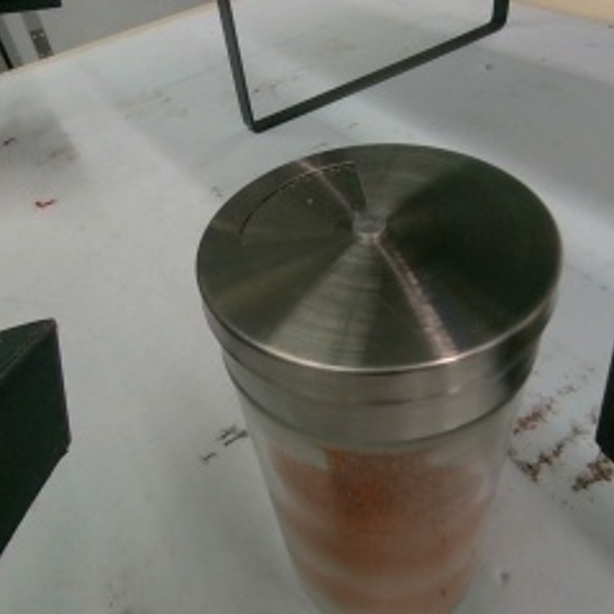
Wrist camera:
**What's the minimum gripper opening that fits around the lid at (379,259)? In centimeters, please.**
4 cm

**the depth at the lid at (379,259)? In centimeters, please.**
7 cm

